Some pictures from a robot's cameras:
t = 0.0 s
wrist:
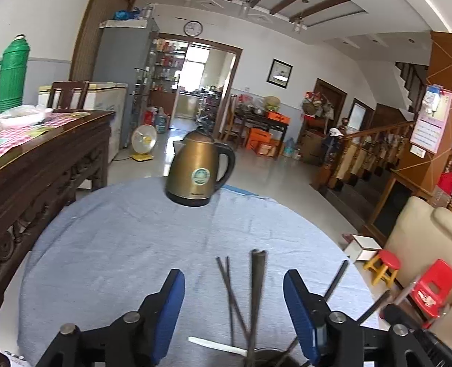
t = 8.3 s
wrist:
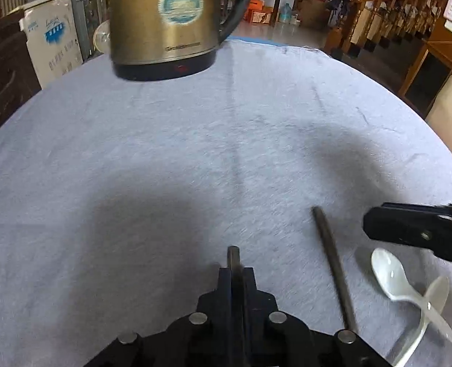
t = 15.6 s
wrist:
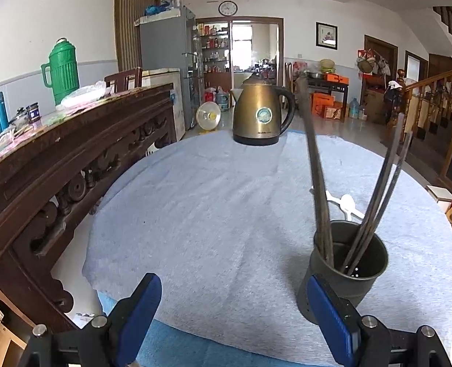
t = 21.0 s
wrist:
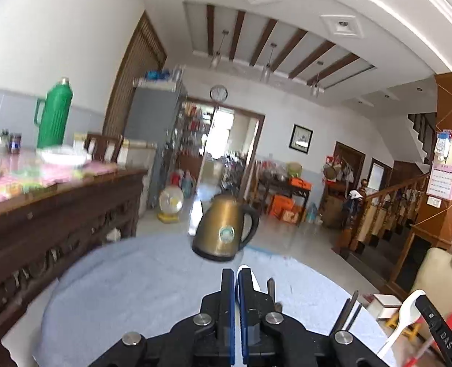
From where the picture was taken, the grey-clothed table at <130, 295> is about 0.41 m away.
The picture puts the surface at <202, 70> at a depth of 4.44 m.
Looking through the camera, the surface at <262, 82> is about 4.52 m away.
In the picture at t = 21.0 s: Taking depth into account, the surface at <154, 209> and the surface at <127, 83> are 1.77 m apart.
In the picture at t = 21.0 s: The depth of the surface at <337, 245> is 3.13 m.
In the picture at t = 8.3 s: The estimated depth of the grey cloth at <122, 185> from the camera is 0.16 m.
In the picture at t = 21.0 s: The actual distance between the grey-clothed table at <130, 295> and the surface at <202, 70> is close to 4.86 m.
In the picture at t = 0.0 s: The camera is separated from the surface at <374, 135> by 2.94 m.
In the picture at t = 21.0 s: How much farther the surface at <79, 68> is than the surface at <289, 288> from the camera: 0.84 m.
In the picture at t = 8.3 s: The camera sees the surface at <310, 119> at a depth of 0.23 m.
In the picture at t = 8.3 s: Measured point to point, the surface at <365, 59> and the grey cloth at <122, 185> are 3.00 m apart.
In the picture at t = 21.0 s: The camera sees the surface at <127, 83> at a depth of 2.54 m.
